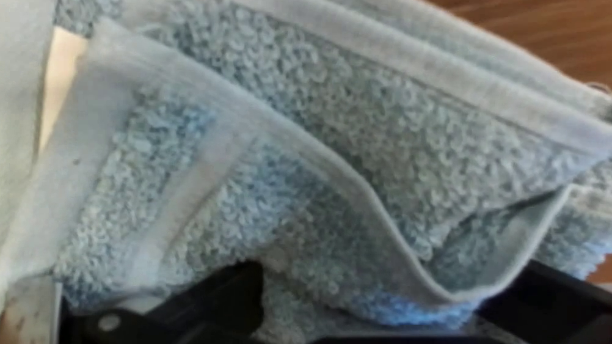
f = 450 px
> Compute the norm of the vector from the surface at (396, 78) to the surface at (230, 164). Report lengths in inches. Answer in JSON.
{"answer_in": 1.8}
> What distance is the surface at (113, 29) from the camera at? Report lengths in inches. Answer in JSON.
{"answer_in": 3.9}
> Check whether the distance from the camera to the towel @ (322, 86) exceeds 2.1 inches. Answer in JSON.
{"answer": true}
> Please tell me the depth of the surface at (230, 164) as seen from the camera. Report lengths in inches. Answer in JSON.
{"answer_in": 4.4}
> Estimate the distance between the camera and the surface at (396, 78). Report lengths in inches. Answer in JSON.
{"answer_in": 4.3}
